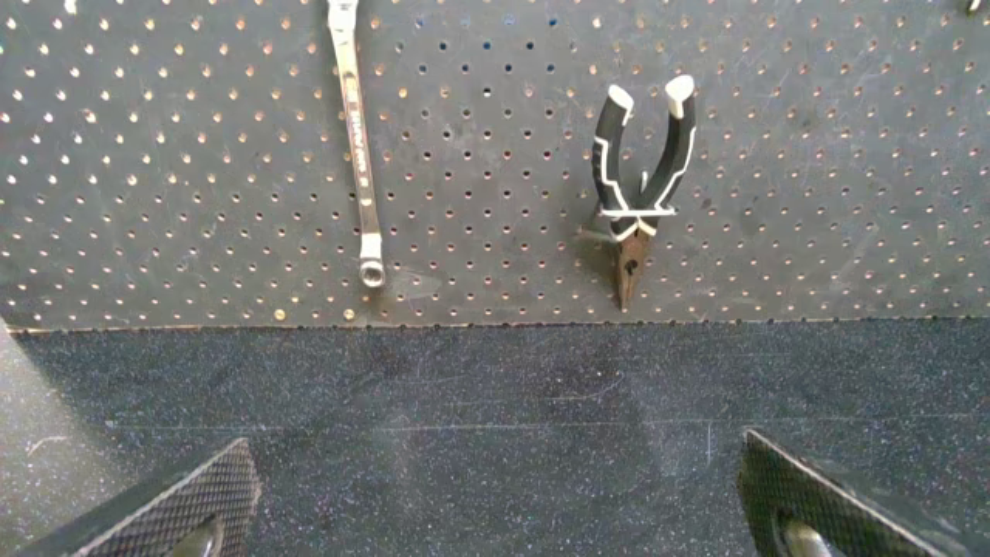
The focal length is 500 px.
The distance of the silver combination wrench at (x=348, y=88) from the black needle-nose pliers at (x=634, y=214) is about seven inches.
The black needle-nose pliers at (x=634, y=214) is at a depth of twelve inches.
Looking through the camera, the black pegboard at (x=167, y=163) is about thirteen inches away.
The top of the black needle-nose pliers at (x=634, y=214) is seven inches above the tabletop.
